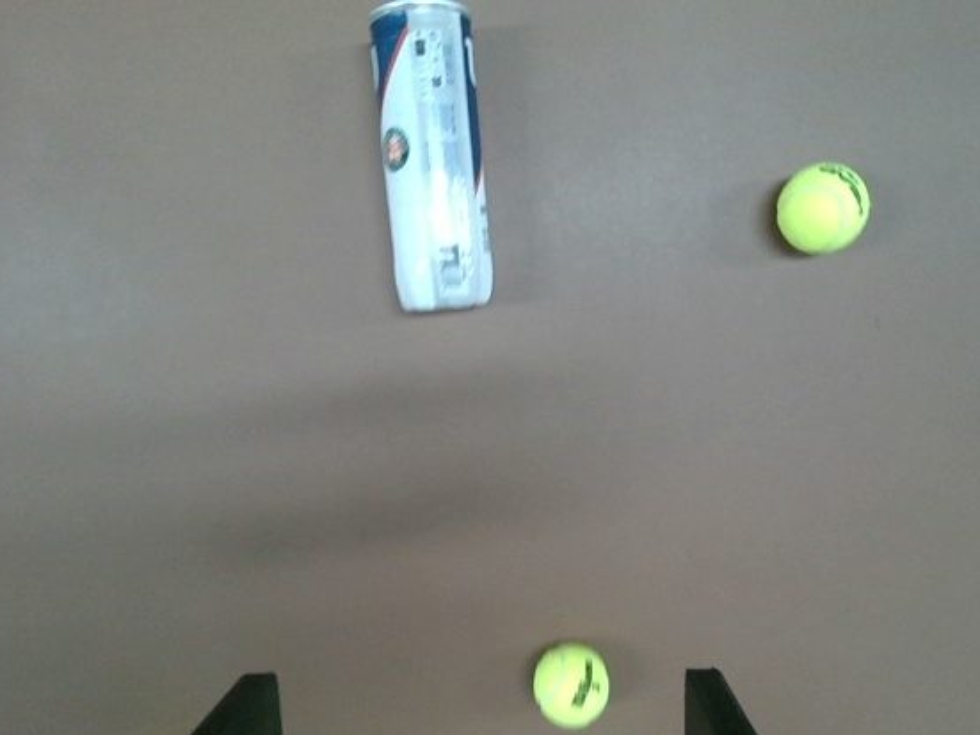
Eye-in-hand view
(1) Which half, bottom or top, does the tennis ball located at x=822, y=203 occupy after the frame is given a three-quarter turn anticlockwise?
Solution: Bottom
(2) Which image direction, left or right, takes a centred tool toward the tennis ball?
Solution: Right
